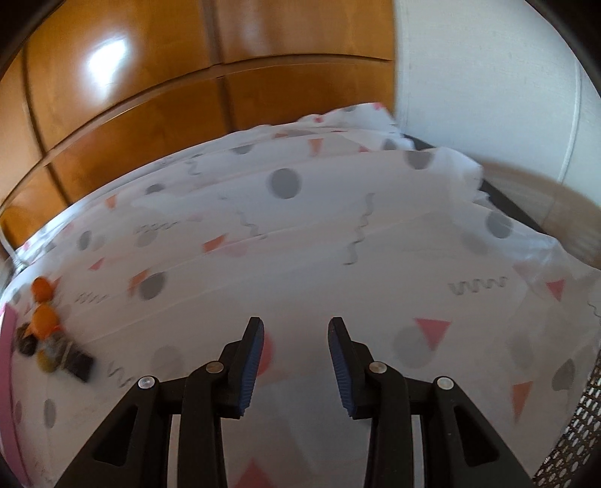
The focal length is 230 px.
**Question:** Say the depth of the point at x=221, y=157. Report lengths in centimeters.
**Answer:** about 27.4 cm

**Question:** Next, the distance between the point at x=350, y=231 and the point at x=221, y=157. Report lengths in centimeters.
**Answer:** about 20.0 cm

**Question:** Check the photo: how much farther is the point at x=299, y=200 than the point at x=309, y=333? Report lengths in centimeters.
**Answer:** about 7.6 cm

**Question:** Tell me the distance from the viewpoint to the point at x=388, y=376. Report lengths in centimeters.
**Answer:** about 6.9 cm

